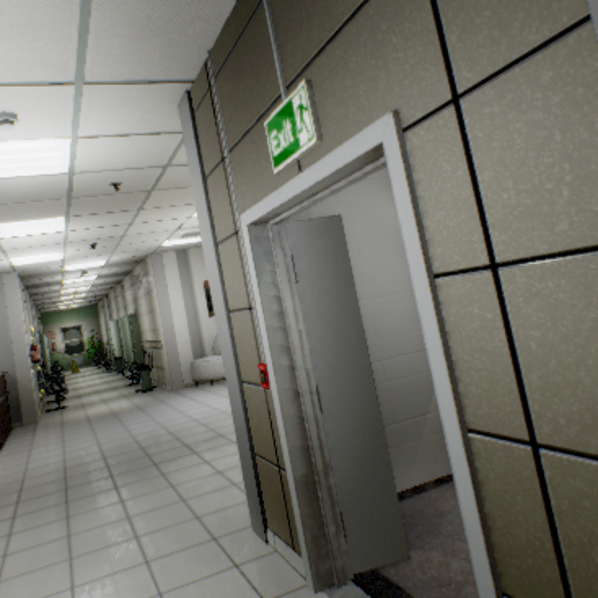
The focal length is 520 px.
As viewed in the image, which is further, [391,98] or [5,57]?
[5,57]

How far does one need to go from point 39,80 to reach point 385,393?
3.39 meters

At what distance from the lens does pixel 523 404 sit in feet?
5.09

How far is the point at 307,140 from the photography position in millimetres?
2274

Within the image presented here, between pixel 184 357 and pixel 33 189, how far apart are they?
7.54 meters

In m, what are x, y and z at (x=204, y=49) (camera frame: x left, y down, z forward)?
(0.61, -1.61, 3.18)

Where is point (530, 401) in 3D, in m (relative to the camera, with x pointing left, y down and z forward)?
(-0.62, 0.27, 1.53)

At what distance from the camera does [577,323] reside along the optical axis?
136 centimetres

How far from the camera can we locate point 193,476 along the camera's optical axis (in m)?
5.49

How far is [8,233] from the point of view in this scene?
7122mm

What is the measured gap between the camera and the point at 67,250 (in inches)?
370

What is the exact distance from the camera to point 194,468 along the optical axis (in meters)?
5.77

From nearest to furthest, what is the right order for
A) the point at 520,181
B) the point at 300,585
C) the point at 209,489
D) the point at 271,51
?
the point at 520,181
the point at 271,51
the point at 300,585
the point at 209,489

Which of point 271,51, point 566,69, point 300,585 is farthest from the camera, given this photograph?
point 300,585

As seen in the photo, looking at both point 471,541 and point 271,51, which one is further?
point 271,51

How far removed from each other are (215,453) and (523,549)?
497cm

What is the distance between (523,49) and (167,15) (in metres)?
2.13

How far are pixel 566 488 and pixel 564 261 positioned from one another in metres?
0.60

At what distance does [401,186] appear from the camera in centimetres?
175

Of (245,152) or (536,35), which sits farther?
(245,152)

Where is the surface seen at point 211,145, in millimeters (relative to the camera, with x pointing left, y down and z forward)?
(622, -1071, 3502)

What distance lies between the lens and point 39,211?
623 centimetres

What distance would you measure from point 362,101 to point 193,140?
2142 millimetres
